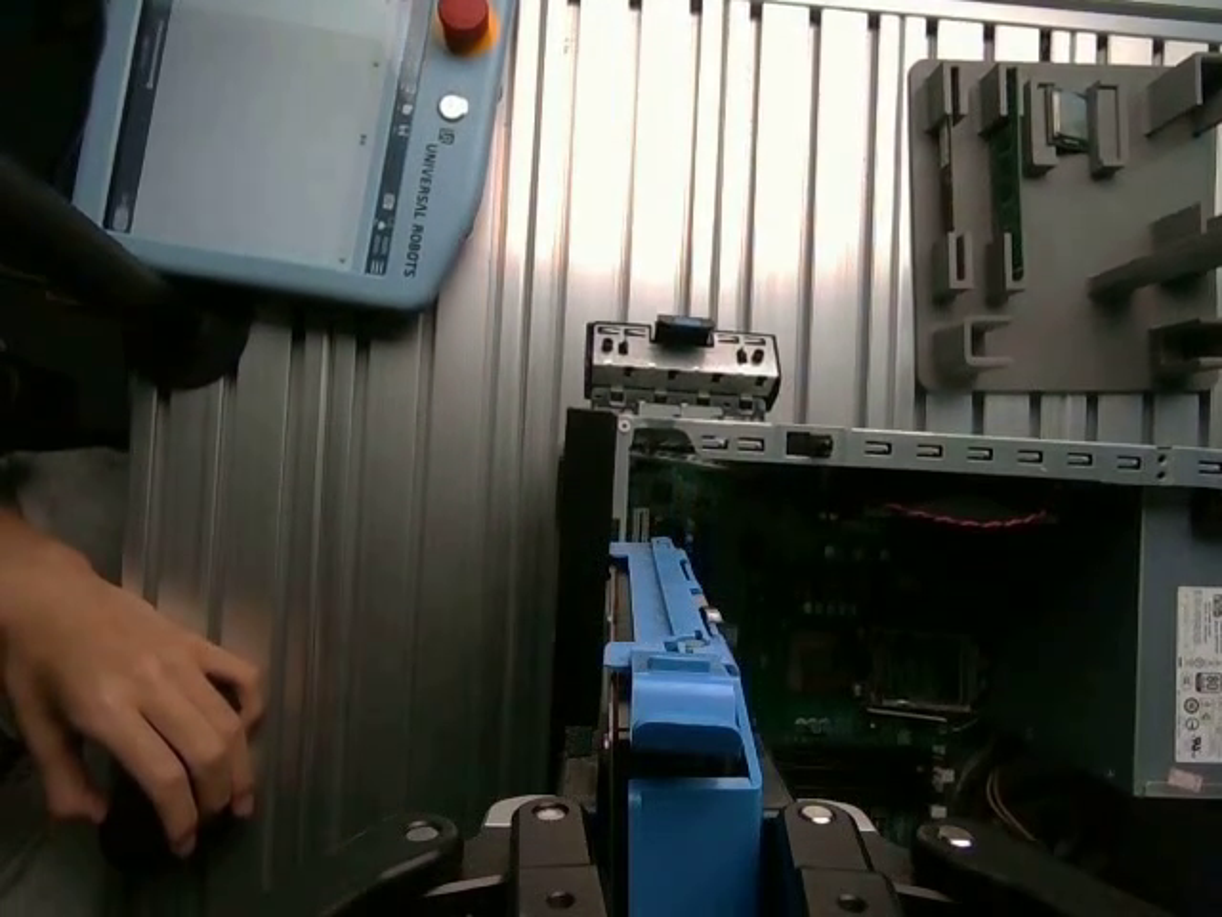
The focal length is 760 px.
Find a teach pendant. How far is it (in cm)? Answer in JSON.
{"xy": [285, 144], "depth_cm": 44.0}
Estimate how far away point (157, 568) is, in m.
0.46
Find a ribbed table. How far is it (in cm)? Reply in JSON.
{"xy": [556, 228], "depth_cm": 47.9}
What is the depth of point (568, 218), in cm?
47.9
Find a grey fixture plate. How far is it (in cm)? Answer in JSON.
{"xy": [1060, 191], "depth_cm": 49.1}
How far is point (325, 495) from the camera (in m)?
0.46
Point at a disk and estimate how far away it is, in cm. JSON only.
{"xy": [676, 765], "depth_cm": 11.8}
